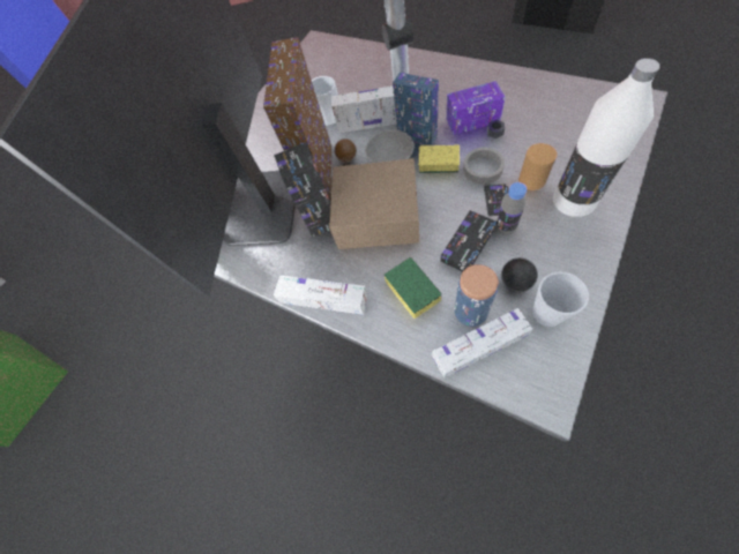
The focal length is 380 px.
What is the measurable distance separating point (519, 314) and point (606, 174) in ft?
0.98

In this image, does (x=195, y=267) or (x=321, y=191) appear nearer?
(x=195, y=267)

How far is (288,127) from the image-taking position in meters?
0.70

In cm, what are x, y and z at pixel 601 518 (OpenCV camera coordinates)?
(64.7, 67.6, 105.1)

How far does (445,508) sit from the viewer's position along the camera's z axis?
1114 mm

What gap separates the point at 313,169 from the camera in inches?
27.66

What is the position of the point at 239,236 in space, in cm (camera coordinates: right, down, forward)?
(-30.9, -9.8, 89.4)

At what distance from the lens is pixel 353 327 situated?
0.76 meters

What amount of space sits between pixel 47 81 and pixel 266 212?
0.52m

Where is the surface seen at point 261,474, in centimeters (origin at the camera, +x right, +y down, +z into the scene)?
(-35.3, 64.7, 122.8)

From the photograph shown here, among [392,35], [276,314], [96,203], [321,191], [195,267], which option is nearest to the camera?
[96,203]

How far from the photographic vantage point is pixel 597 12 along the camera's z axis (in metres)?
1.84

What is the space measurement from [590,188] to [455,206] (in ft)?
0.87

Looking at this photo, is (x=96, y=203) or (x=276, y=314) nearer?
(x=96, y=203)

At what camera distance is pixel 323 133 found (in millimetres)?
903

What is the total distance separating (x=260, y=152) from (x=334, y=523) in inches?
43.58

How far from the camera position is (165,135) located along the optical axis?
57.8 cm

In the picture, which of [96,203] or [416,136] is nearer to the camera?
[96,203]

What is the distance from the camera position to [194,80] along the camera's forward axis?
0.66m

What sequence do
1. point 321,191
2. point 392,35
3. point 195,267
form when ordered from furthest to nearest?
point 392,35 > point 321,191 > point 195,267

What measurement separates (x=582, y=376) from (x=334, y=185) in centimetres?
60.8

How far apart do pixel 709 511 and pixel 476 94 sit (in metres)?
1.27

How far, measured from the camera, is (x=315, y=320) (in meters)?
0.78
